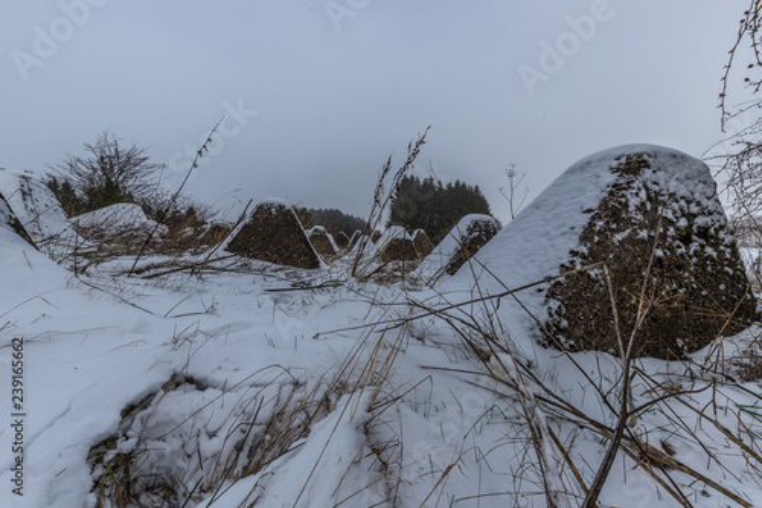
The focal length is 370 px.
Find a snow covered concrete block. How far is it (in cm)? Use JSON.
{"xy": [636, 252], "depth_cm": 170.4}
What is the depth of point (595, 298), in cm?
159.9
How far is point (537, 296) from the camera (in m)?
1.647
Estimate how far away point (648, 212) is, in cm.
177.8
